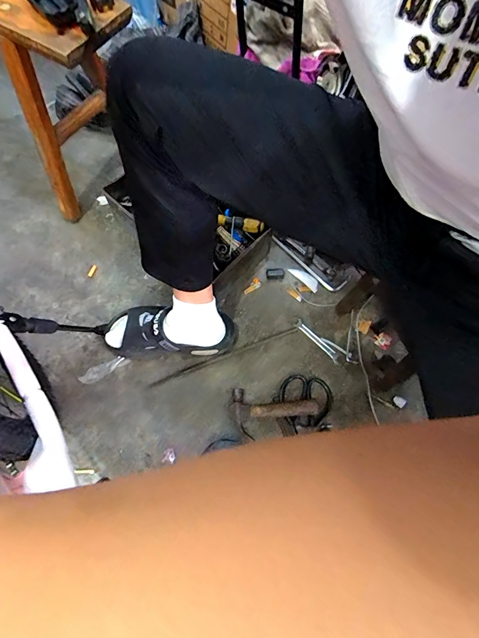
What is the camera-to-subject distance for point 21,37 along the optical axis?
526mm

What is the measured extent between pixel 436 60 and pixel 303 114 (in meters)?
0.259

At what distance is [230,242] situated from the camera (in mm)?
775

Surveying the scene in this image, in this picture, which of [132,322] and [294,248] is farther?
[294,248]

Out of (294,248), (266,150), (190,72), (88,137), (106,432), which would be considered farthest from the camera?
(88,137)

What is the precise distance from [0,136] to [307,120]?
0.999m

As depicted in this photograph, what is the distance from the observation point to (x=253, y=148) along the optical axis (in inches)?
16.88

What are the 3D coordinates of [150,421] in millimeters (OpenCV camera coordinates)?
(-185, 213, 699)

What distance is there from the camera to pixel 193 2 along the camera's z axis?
0.832 meters

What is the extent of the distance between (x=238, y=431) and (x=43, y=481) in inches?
13.96

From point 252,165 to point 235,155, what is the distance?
2.4cm

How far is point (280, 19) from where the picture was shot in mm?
543

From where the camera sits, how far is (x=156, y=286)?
2.669 ft

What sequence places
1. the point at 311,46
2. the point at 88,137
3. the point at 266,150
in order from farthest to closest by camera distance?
the point at 88,137, the point at 311,46, the point at 266,150

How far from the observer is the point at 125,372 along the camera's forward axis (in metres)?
0.735

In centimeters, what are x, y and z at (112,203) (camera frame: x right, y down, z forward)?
(-30.1, -27.4, 79.9)

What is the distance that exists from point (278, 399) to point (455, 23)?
0.622 metres

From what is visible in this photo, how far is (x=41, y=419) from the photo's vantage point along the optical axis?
47.7 centimetres

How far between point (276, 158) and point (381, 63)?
258 mm

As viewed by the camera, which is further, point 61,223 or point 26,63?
point 61,223

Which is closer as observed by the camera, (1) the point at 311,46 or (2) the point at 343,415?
(1) the point at 311,46

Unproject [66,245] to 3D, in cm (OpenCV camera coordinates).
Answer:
(-43.5, -18.6, 84.9)

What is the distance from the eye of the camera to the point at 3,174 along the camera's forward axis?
933 mm
